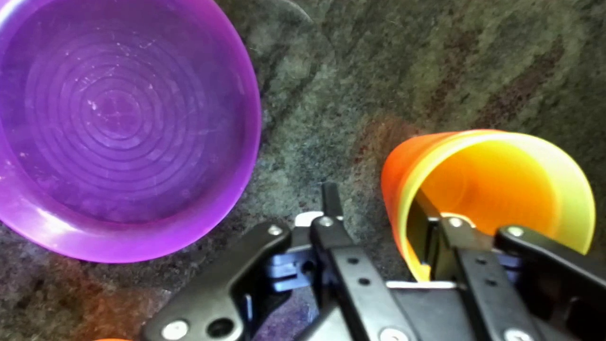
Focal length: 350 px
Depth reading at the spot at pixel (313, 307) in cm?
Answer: About 26.0 centimeters.
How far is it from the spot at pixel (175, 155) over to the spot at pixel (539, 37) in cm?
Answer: About 24.9 centimeters.
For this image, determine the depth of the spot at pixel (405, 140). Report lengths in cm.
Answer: 23.5 centimeters, roughly.
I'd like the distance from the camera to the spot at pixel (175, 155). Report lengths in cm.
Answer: Looks like 22.8 centimeters.
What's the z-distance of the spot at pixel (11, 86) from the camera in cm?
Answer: Looks like 21.5 centimeters.
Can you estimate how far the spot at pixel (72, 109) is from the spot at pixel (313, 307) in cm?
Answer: Close to 21.2 centimeters.
